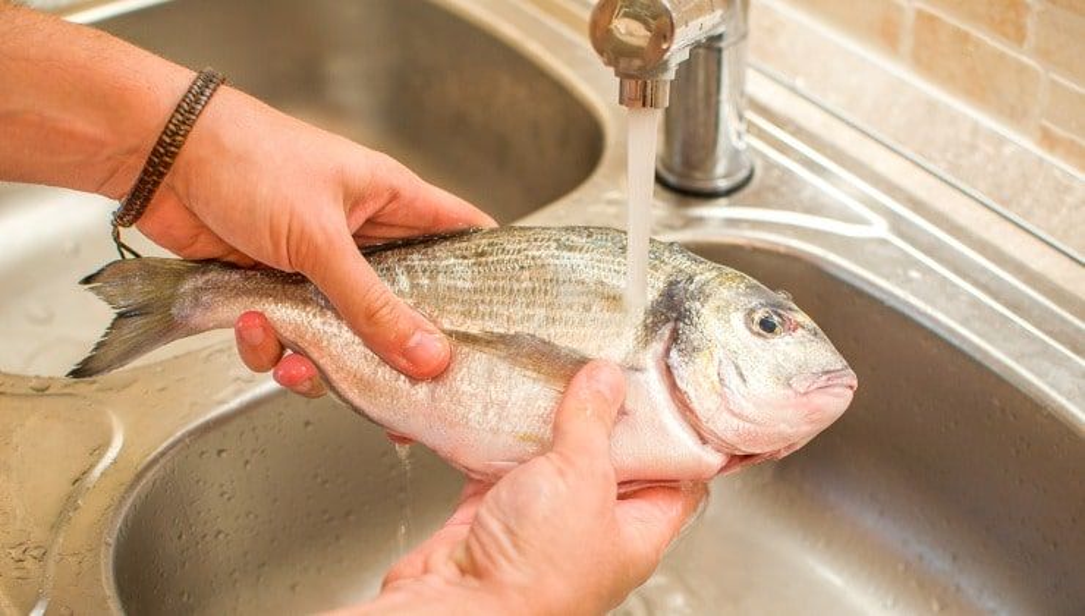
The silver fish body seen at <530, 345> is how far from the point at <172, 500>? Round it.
The point at <172, 500> and the silver fish body seen at <530, 345> sit about 18 centimetres from each other.
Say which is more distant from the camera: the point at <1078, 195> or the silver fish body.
Of the point at <1078, 195> and the silver fish body, the more distant from the viewpoint is the point at <1078, 195>.
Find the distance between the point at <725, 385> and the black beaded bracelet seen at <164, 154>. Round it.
The real-world distance between the point at <725, 385> and the black beaded bracelet seen at <164, 154> is approximately 24 centimetres.
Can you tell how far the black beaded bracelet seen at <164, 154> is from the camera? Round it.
The distance from the camera to the black beaded bracelet seen at <164, 154> is 71 centimetres.
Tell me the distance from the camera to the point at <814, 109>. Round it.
Along the camera's viewing axis, the point at <814, 109> is 92 centimetres out.
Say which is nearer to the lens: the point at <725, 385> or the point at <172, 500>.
Weighing the point at <725, 385> against the point at <172, 500> for camera distance, the nearer is the point at <725, 385>.
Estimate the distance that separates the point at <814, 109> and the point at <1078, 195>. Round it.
The distance of the point at <814, 109> from the point at <1078, 195> is about 15 centimetres.
